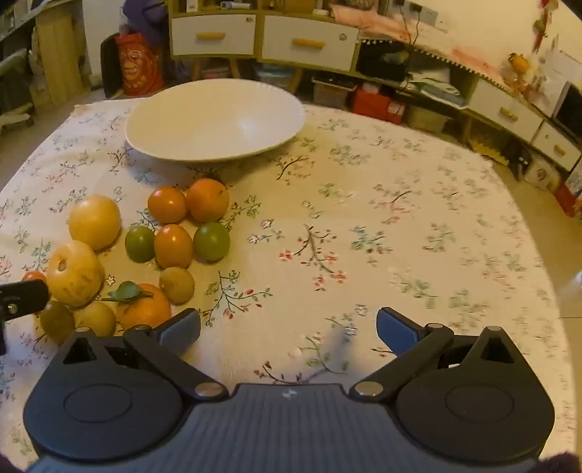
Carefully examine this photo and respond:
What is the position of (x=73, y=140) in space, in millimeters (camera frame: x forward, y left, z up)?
(360, 404, 184)

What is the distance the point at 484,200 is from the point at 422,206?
0.158 meters

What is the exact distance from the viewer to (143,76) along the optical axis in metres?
0.992

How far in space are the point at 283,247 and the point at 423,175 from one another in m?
0.263

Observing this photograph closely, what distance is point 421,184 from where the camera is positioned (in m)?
0.367

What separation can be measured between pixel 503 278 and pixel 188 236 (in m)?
0.392

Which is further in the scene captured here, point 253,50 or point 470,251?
point 253,50

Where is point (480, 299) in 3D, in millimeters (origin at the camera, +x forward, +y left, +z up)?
(263, -229, -74)

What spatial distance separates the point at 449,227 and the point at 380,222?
0.360 ft

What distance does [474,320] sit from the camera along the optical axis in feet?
0.807

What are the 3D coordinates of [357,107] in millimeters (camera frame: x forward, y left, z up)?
(1065, -288, 562)

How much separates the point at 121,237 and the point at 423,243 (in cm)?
34.2

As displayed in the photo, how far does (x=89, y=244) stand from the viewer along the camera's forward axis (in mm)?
212

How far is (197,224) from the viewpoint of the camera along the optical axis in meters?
0.267

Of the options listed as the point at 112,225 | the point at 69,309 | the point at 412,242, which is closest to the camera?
the point at 69,309

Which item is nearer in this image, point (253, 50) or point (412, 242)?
point (412, 242)

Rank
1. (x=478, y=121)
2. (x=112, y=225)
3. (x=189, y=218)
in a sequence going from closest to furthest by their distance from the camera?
(x=112, y=225)
(x=189, y=218)
(x=478, y=121)

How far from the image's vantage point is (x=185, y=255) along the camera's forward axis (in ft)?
0.733

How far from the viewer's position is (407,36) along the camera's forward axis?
76.6cm

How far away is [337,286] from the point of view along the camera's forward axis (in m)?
0.257

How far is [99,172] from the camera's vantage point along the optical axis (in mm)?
314

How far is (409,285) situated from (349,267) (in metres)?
0.070

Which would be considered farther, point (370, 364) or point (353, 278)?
point (353, 278)
